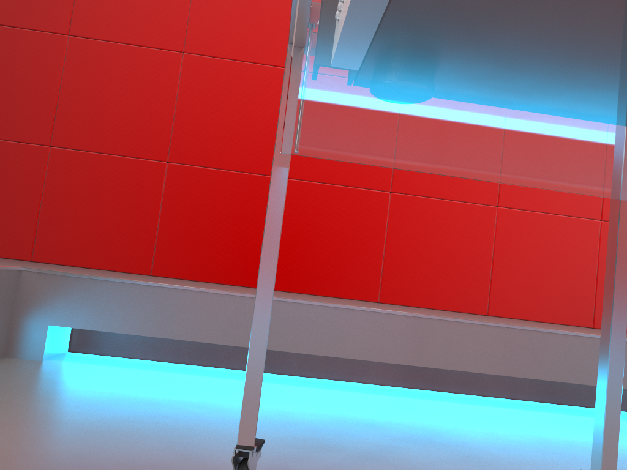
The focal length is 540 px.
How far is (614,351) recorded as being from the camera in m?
0.80

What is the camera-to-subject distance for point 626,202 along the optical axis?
819 mm

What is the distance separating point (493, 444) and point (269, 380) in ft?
2.25

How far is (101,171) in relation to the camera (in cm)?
235

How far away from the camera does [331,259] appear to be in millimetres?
2404

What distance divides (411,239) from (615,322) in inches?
64.6

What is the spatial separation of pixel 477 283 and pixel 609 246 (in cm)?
166

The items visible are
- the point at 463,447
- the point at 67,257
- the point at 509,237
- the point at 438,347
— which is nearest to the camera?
the point at 463,447

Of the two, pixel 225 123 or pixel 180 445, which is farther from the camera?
pixel 225 123

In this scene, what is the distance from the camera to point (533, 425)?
1.45 m

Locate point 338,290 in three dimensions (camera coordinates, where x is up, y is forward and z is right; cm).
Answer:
(-24, 240, 11)

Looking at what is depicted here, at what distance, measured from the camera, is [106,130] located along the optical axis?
2363mm

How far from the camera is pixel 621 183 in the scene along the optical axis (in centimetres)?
67

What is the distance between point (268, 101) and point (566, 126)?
2.05m

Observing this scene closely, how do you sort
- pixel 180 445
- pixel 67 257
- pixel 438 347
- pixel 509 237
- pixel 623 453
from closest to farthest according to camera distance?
pixel 180 445, pixel 623 453, pixel 438 347, pixel 67 257, pixel 509 237

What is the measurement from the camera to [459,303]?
96.0 inches

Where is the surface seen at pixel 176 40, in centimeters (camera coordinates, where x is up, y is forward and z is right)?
(87, 242, -61)

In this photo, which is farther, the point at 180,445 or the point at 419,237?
the point at 419,237

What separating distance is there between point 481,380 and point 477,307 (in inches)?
26.6

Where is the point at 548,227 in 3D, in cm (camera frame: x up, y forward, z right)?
(4, 250, 108)

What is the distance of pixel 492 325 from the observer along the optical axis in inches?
63.9

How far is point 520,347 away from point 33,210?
1.99 m
